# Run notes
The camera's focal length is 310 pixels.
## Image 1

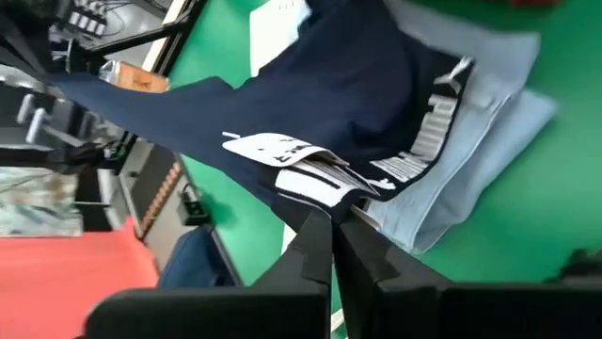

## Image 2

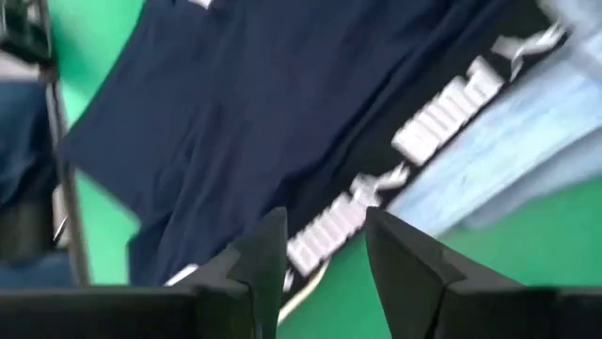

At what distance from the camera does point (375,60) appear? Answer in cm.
22.1 centimetres

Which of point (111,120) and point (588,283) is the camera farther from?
point (111,120)

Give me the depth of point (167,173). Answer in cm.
27.9 centimetres

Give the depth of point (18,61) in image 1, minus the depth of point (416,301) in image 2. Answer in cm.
24.8 centimetres

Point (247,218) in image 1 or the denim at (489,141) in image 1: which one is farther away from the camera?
point (247,218) in image 1

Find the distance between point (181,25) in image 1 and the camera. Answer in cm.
78.4 centimetres

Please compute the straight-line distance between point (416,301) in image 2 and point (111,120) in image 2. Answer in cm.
33.7 centimetres

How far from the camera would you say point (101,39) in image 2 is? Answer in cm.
34.5 centimetres

